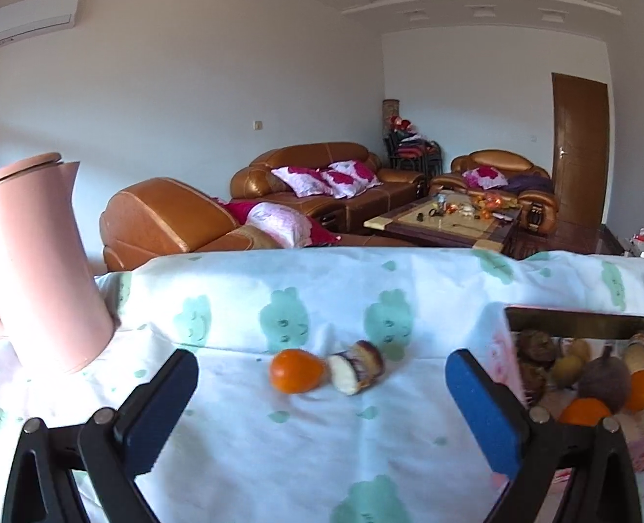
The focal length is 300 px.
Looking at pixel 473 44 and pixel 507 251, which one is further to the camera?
pixel 473 44

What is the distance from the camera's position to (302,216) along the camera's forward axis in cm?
143.4

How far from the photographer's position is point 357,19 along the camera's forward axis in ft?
10.665

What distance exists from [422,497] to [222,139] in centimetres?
270.6

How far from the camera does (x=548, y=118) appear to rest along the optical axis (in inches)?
110.58

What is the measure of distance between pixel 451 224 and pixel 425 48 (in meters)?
3.631

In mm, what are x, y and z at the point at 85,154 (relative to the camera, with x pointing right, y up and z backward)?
(-1628, 746, -1482)

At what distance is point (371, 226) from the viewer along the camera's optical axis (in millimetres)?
1677

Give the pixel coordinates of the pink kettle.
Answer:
(32, 265)

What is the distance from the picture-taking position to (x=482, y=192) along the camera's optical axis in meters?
2.744

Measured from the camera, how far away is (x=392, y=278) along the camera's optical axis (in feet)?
0.863

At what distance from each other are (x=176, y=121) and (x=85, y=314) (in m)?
2.292

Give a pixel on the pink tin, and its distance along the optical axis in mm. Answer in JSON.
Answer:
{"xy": [508, 358], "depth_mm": 167}

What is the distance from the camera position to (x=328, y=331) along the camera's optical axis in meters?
0.256

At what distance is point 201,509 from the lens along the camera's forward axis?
4.54 inches

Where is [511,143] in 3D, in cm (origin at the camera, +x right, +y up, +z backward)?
(259.7, 163.8, -327.3)

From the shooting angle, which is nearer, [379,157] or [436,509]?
[436,509]

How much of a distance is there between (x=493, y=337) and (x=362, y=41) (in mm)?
4646

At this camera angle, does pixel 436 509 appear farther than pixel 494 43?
No

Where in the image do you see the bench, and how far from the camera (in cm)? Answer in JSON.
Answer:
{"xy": [281, 470], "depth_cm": 14.8}
